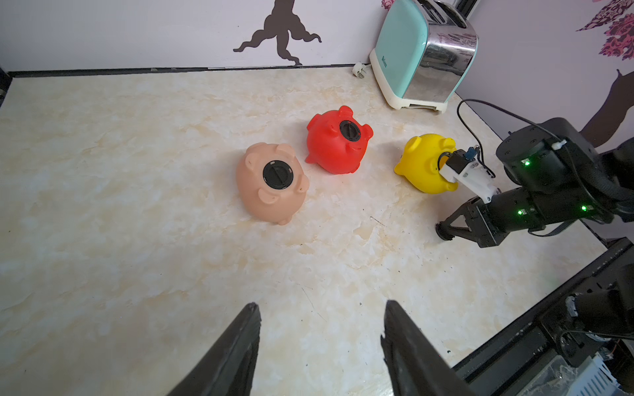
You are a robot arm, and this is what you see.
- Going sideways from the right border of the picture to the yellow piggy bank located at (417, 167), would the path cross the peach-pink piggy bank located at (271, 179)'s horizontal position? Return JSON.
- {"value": "no"}
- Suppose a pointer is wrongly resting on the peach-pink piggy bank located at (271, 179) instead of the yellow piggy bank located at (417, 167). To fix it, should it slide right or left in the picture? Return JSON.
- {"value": "right"}
